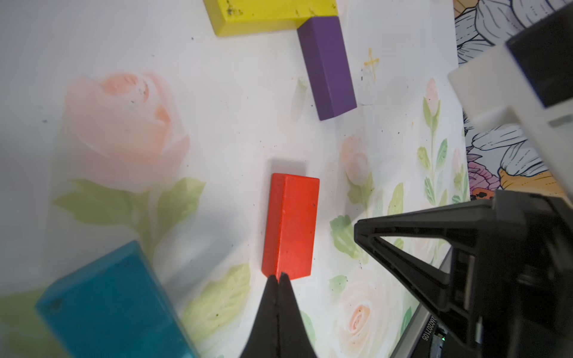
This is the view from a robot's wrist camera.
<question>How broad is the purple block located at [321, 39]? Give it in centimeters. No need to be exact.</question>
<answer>I'd estimate 3cm.</answer>
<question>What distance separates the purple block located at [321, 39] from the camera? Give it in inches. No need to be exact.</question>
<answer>Roughly 5in.</answer>
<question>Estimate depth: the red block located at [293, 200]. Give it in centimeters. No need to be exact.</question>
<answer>The depth is 12cm.</answer>
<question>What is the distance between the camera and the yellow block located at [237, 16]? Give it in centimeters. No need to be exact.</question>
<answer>I'd say 10cm.</answer>
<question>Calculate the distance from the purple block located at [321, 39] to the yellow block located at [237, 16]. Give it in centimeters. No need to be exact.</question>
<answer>Roughly 6cm in a straight line.</answer>
